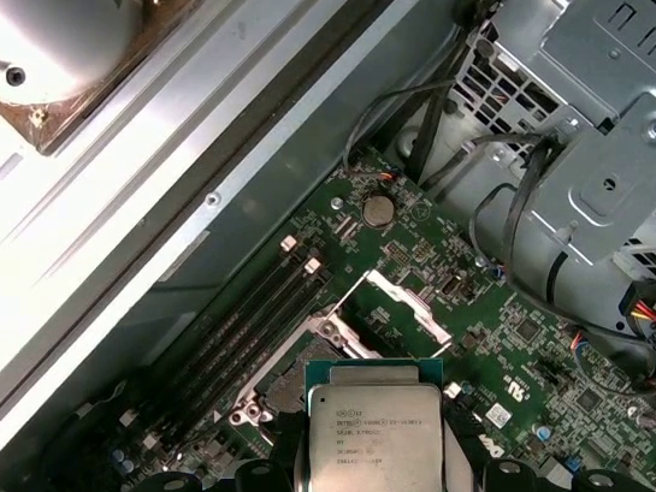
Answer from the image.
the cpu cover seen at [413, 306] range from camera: 31cm.
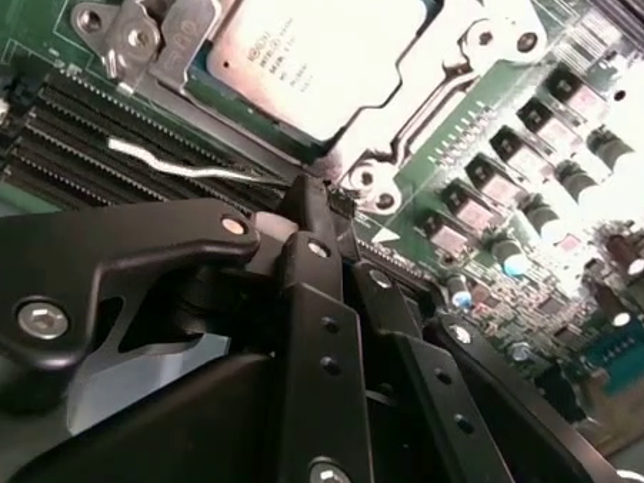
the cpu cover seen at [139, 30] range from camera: 13cm.
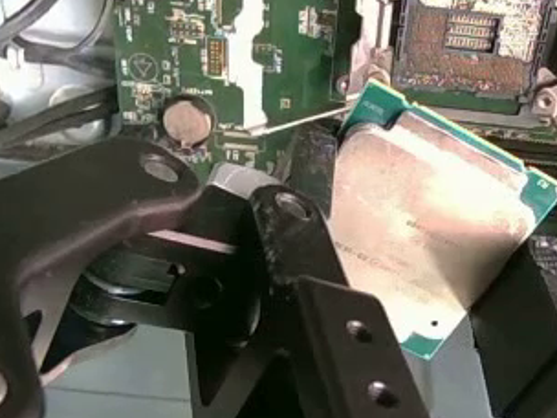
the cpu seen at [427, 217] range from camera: 14cm.
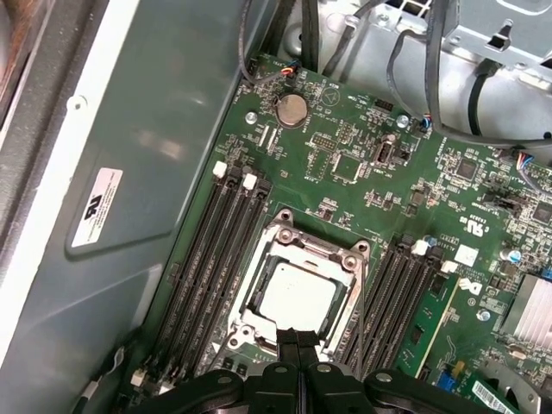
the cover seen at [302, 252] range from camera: 22cm.
